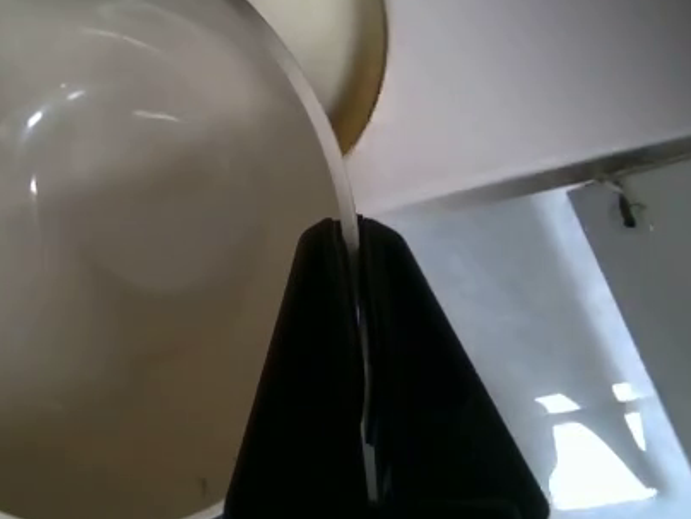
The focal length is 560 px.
From the camera, how far is the surface at (520, 47)?
=> 20.1 cm
Which is at a greater distance from the camera, the surface at (55, 280) or the surface at (481, 88)?
=> the surface at (481, 88)
How much farther into the scene does the surface at (638, 262) lie than the surface at (224, 348)?
=> 24.8 cm
Report the depth value at the surface at (233, 228).
=> 16.7 cm
Let me know the depth of the surface at (91, 132).
=> 16.7 cm
